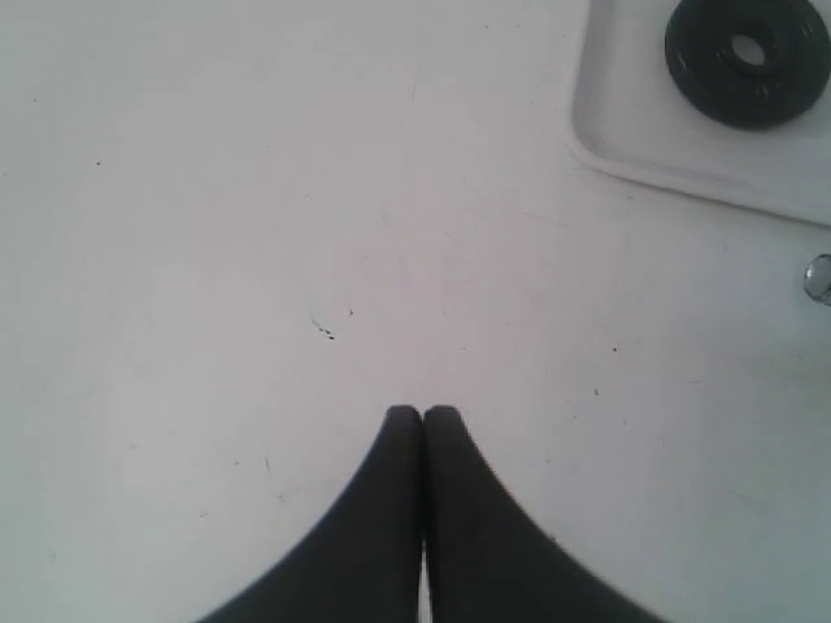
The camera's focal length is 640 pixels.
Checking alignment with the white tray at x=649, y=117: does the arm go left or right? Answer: Relative to the gripper, the white tray at x=649, y=117 is on the right.
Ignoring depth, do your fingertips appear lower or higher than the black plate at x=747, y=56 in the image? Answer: In the image, the fingertips appear lower than the black plate at x=747, y=56.
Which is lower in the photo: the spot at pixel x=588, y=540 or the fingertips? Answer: The spot at pixel x=588, y=540 is lower in the photo.
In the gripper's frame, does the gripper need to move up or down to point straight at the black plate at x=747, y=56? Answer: In the gripper's frame, the vertical direction toward the black plate at x=747, y=56 is up.
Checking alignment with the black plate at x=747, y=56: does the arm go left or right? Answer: Relative to the gripper, the black plate at x=747, y=56 is on the right.
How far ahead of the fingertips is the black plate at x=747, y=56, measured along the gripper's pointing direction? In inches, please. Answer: The fingertips would draw even with the black plate at x=747, y=56 after a forward move of 11.6 inches.
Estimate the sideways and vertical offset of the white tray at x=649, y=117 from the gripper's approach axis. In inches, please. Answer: To center the white tray at x=649, y=117 on the tool axis, the gripper moves 5.3 inches right and 1.2 inches up.
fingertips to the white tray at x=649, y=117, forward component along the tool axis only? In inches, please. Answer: Along where the gripper points, the separation between its tips and the white tray at x=649, y=117 is 11.0 inches.
